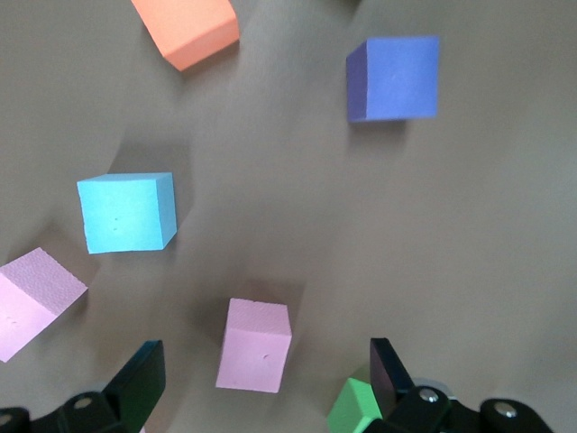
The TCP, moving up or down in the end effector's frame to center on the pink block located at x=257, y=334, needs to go 6.0 cm down.
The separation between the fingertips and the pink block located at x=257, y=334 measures 15.4 cm.
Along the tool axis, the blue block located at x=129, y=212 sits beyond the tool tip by 12.3 cm.
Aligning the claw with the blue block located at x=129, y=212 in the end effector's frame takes 11.8 cm to the left and 5.0 cm up.
